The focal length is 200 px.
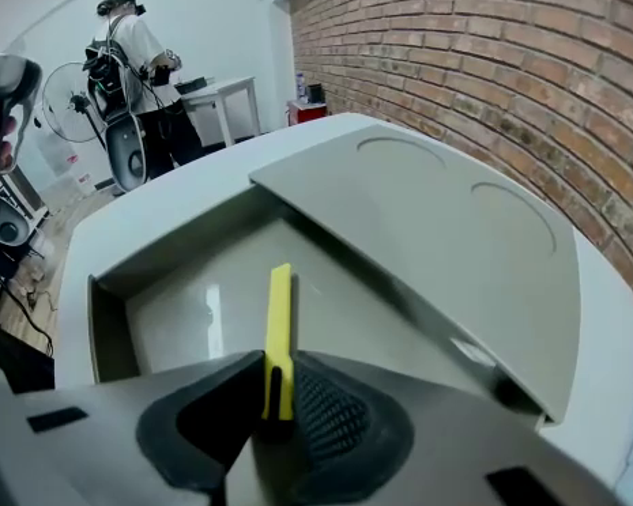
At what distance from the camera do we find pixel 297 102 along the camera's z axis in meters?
1.28

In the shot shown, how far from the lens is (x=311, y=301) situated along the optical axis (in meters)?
0.13

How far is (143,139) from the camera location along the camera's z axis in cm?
70.0

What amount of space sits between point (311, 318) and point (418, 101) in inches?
32.45

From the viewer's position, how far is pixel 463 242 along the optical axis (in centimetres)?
10.2

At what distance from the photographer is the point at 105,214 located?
200 millimetres

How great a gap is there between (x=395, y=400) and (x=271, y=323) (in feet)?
0.27

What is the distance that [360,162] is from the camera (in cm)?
15.6

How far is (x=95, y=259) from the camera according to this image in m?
0.15

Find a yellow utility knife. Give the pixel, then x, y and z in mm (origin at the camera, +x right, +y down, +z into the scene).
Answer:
(279, 335), at (-21, 50, 118)

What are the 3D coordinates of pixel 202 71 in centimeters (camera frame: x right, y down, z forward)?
(-96.6, -163.9, 127.2)

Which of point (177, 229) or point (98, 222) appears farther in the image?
point (98, 222)

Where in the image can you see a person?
(142, 51)

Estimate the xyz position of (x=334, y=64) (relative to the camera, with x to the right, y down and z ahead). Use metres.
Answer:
(0.143, -1.099, 0.951)

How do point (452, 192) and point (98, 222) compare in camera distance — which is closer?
point (452, 192)

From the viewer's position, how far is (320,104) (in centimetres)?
124.2

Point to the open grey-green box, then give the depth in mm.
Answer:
(193, 302), 123 mm

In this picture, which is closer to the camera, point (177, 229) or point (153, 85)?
point (177, 229)

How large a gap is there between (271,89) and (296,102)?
2.253 feet

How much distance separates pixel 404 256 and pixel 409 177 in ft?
0.25
